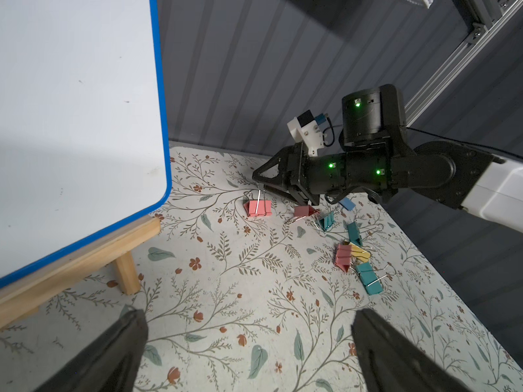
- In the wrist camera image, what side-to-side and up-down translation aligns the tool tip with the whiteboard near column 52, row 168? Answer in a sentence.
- Slide 0.120 m left and 0.041 m up.
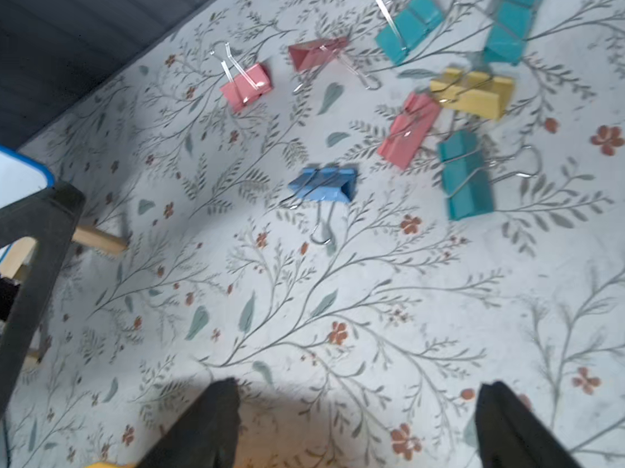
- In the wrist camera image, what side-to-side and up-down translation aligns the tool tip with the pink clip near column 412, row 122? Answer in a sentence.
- Slide 0.035 m right and 0.006 m up.
